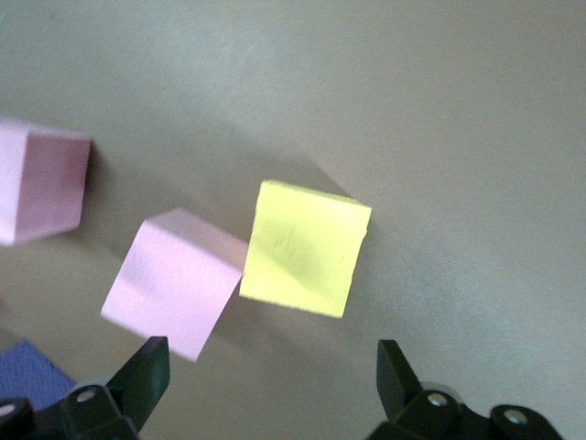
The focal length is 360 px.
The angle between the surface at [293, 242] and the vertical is 90°.
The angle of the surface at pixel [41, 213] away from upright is 1°.
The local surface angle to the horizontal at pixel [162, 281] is 1°.
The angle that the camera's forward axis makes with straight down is 9°.
